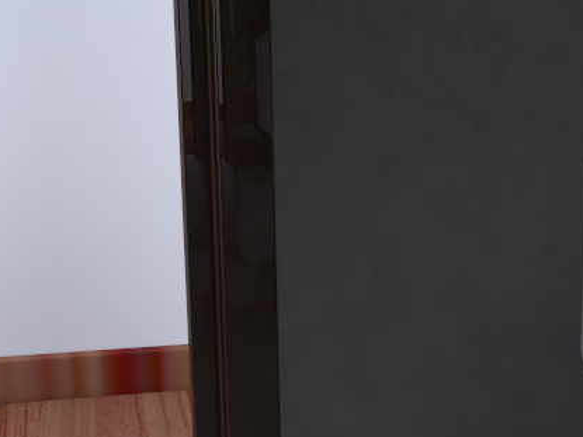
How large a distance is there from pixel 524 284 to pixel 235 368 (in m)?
0.35

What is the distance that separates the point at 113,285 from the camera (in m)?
2.99

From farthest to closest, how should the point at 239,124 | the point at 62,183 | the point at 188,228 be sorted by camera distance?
the point at 62,183
the point at 188,228
the point at 239,124

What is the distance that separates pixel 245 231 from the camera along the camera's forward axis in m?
1.38

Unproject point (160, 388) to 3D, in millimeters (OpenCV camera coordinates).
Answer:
(-312, 410, 3033)

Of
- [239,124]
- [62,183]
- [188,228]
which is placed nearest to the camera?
[239,124]

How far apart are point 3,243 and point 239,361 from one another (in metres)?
1.64

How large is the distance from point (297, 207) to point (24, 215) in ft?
5.43

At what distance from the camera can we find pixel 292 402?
1.43 m

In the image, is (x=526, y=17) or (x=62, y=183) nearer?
(x=526, y=17)

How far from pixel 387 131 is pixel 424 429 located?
1.18 feet

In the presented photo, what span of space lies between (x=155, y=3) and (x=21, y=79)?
0.34 m

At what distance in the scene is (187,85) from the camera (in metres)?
1.41

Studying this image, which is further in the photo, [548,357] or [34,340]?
[34,340]

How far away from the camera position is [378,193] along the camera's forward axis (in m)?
1.39

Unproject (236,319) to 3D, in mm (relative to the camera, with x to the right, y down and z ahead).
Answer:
(-60, 113, 1396)

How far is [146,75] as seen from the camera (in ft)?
9.53

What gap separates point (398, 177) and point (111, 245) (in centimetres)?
167

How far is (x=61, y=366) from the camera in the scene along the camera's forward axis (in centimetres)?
298

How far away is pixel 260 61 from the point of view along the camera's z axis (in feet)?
4.41

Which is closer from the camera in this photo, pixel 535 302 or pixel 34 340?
pixel 535 302

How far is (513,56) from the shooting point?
139cm

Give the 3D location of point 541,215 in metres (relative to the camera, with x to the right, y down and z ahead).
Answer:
(0.29, 0.00, 1.43)
